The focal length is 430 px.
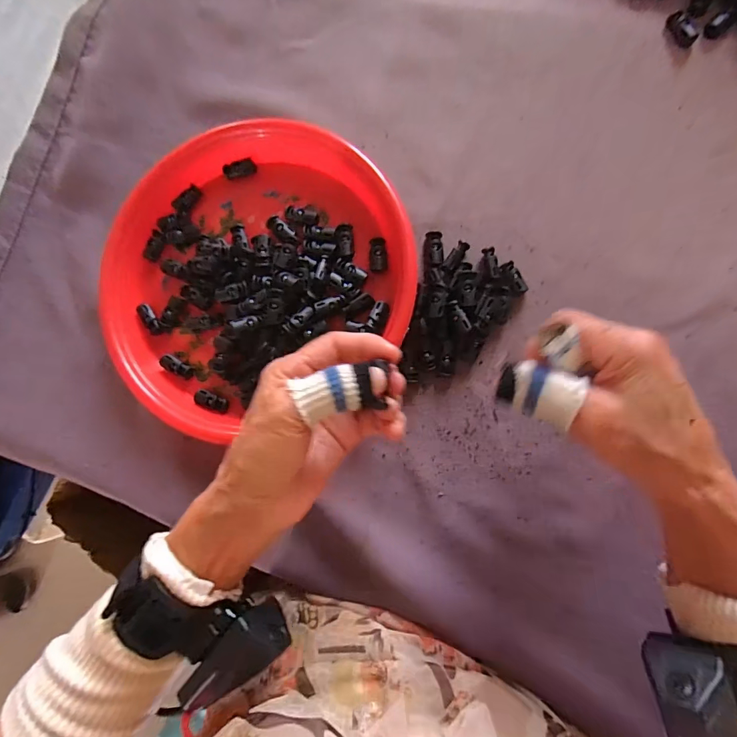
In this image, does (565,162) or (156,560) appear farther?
(565,162)

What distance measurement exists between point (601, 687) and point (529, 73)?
0.459 meters

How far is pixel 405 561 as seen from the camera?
0.321m

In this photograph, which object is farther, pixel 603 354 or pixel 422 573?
pixel 422 573

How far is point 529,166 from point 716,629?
32.1 centimetres

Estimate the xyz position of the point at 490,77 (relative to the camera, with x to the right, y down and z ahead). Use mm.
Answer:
(100, -237, 350)

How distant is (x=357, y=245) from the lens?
359 millimetres

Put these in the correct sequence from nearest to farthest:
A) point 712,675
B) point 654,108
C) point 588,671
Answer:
1. point 712,675
2. point 588,671
3. point 654,108

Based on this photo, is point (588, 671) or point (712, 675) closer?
point (712, 675)

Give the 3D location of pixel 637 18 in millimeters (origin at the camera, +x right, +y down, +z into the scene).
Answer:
(212, -276, 339)

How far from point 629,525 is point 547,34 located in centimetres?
38.3

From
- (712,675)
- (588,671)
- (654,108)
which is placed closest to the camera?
(712,675)

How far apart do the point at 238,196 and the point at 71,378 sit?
22.4 cm

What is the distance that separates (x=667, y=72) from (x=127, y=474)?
54.7 centimetres

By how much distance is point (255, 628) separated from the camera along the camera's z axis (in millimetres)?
240

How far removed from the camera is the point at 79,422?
390 millimetres

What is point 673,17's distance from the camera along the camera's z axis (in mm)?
332

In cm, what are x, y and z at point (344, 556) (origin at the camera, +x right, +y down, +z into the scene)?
(-1.9, 14.5, 33.1)

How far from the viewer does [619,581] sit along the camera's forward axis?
0.997 feet

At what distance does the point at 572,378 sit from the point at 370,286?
18.1cm

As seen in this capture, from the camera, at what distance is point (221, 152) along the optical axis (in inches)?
14.31

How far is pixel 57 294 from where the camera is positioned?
397mm

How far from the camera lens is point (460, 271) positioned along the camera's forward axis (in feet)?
1.093
